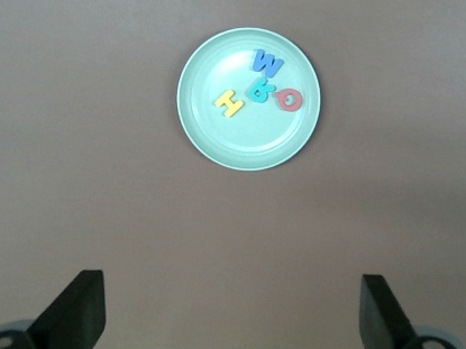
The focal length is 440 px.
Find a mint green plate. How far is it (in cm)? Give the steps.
Pixel: (263, 135)
Edge pixels: (177, 99), (319, 99)
Size in the image = 319 - 177 = 142 px
Physical size ≈ 19.8 cm
Distance from the camera = focal length * physical size / size in the image = 440 * 19.8 / 142 = 61.4 cm
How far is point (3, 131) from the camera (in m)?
0.655
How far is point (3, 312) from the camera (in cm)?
70.6
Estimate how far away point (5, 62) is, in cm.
63.7
